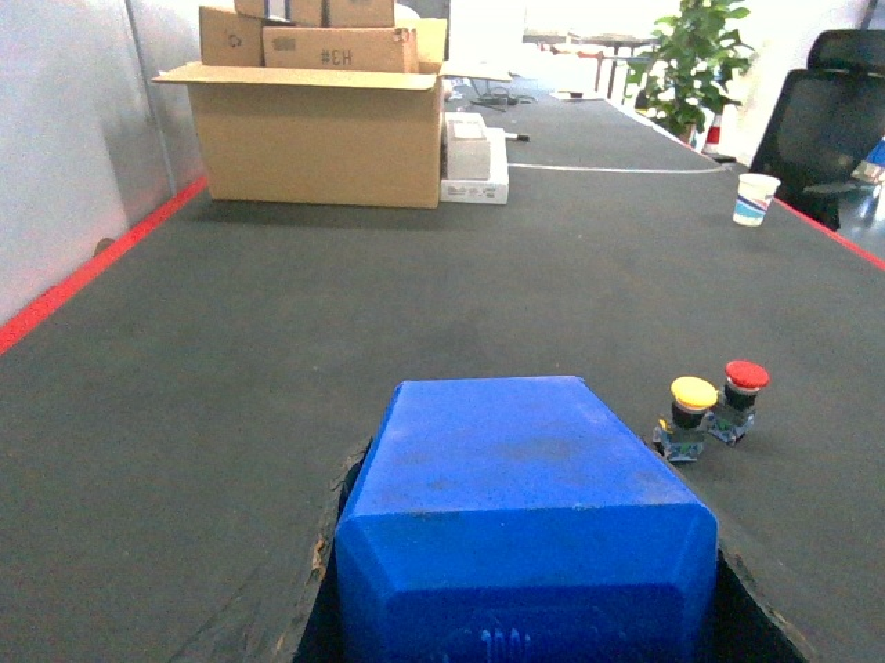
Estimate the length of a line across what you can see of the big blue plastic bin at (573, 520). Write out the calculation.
Physical size ≈ 4.7 cm
Edge pixels: (339, 520), (715, 520)
Size in pixels = 715 - 339 = 376 px
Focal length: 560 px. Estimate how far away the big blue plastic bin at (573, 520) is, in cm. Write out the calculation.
Depth = focal length × physical size / size in pixels = 560 × 4.7 / 376 = 7.0 cm
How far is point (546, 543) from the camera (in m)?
0.065
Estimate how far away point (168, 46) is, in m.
1.117
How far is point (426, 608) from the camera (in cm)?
6.1
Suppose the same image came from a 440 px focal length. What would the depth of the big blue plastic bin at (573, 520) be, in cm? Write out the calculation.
Depth = focal length × physical size / size in pixels = 440 × 4.7 / 376 = 5.5 cm
